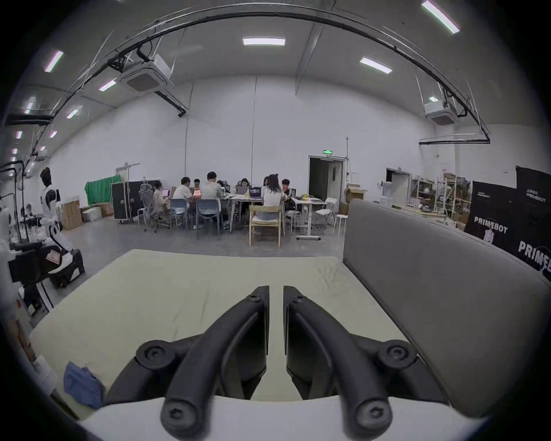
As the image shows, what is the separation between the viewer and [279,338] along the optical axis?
56.9 centimetres

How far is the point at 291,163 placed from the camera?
19.023ft

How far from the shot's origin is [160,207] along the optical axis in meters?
3.332

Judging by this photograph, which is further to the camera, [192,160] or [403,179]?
[403,179]

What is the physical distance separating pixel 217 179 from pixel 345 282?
5759 millimetres

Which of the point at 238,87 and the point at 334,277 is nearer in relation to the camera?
the point at 334,277

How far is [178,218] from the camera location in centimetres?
385.2

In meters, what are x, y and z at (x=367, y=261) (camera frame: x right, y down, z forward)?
(0.574, 0.250, 0.894)

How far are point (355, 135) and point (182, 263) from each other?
7225 mm

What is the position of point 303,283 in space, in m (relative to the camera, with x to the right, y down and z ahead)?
(0.175, 0.394, 0.972)

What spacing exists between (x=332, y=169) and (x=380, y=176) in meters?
2.313

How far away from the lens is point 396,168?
20.230 feet

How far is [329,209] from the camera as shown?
4.494 m

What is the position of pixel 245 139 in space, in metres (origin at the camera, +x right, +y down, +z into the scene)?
(-1.091, -2.987, 5.444)

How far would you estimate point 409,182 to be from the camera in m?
6.507

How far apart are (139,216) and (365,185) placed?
8.546m

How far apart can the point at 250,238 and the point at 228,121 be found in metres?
4.818

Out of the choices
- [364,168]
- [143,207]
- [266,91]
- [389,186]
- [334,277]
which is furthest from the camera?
[364,168]

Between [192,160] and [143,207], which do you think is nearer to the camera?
[143,207]

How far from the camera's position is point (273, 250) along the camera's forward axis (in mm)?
2735

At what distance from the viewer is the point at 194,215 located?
11.878 ft

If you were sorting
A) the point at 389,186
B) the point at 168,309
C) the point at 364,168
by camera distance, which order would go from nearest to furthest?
the point at 168,309
the point at 389,186
the point at 364,168

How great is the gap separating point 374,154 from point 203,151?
705.7 cm
